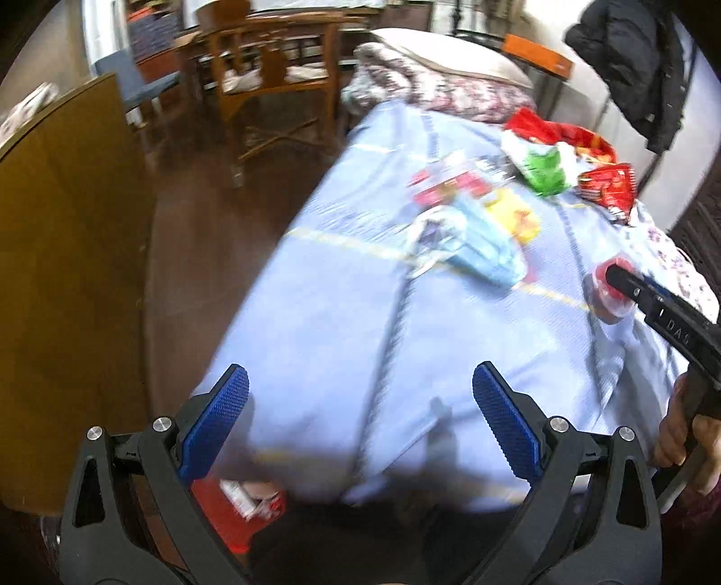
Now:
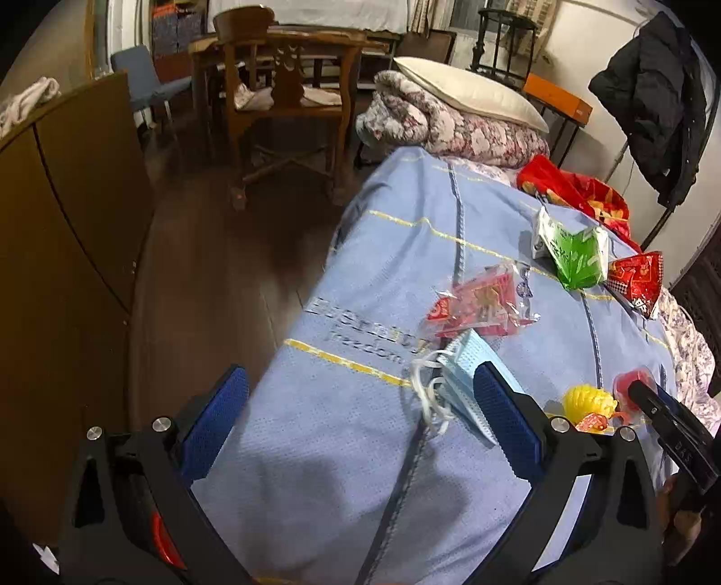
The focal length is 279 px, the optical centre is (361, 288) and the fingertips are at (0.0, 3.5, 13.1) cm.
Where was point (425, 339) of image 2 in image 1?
[405, 224]
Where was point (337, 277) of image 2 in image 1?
[327, 189]
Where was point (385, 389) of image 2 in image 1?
[372, 258]
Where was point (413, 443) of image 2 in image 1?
[398, 300]
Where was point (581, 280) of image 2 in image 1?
[551, 186]
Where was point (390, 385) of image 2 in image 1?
[376, 255]
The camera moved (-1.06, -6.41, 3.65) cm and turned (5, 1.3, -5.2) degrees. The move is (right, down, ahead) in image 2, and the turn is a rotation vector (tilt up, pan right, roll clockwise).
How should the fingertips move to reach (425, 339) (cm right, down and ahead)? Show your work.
Match in image 1: (405, 224)
Lens distortion: small
With the camera's turn undone = (405, 224) rotated by (-5, -1.3, 5.2) degrees = (402, 253)
Disparity in y = 253 − 339 = -86 px
Pixels from centre = 253 − 288 = -35 px
Depth = (focal length × move down − pixels from centre × move ahead) / disparity = (279 × (-6.41) − (-35) × 3.65) / (-86) = (-1788.39 − (-127.75)) / (-86) = -1660.64 / (-86) = 19.3 cm
Right of the camera ≈ 4.5 cm
Down from the camera ≈ 3.7 cm
Offset = (right, down, depth) − fingertips = (4.5, 3.7, 19.3) − (0.0, 3.5, 13.1) = (4.5, 0.2, 6.2) cm
Between the fingers? no
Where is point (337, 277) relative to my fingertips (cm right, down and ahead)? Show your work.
Match in image 1: (327, 189)
Lens distortion: too large to triangulate
Depth ≈ 21.0 cm
Right of the camera = (x − centre x) × depth / focal length = (337 − 361) × 21.0 / 279 = -1.8 cm
Down from the camera = (y − centre y) × depth / focal length = (277 − 288) × 21.0 / 279 = -0.8 cm
Offset = (right, down, depth) − fingertips = (-1.8, -0.8, 21.0) − (0.0, 3.5, 13.1) = (-1.8, -4.3, 7.9) cm
Between the fingers? no
